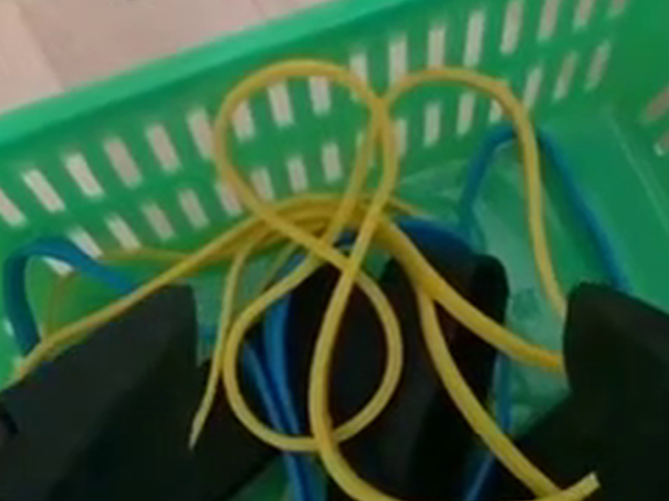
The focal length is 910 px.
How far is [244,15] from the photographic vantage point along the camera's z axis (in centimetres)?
20.4

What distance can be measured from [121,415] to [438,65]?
102mm

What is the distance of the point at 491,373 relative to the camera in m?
0.16

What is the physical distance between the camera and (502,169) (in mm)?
191

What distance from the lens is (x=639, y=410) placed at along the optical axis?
90mm

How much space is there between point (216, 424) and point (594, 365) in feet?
0.27

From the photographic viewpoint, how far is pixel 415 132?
6.98 inches

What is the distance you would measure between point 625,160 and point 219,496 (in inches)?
4.13

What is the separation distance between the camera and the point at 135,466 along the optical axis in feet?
0.27

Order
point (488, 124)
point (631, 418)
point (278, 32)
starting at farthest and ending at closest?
point (488, 124) → point (278, 32) → point (631, 418)

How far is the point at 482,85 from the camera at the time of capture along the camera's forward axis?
16.5 centimetres

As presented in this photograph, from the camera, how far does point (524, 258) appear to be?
18.7cm

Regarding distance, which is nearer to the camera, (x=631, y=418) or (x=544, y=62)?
(x=631, y=418)

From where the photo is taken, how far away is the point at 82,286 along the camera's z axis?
7.03 inches

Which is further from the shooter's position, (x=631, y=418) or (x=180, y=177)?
(x=180, y=177)

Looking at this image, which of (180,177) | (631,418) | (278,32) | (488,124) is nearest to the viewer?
(631,418)

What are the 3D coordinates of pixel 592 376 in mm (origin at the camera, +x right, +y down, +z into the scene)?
(28, 13, 101)

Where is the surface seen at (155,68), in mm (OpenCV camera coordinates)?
(-28, -28, 139)

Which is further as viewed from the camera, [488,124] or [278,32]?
[488,124]

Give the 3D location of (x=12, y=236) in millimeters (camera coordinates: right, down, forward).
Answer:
(-57, -3, 158)

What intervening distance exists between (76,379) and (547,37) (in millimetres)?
116
